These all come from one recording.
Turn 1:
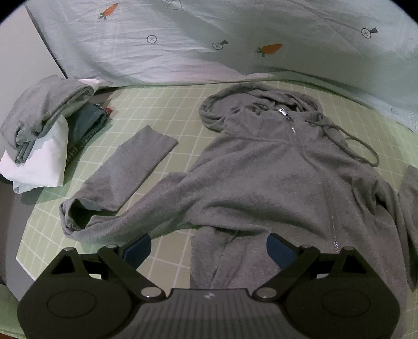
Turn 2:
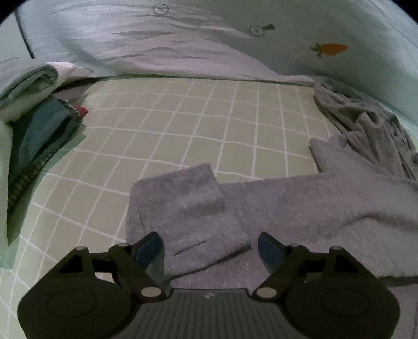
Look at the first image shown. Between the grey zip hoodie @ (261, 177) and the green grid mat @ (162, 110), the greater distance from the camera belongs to the green grid mat.
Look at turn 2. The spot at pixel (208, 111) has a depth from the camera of 248 millimetres.
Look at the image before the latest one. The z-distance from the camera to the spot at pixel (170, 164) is 331 millimetres.
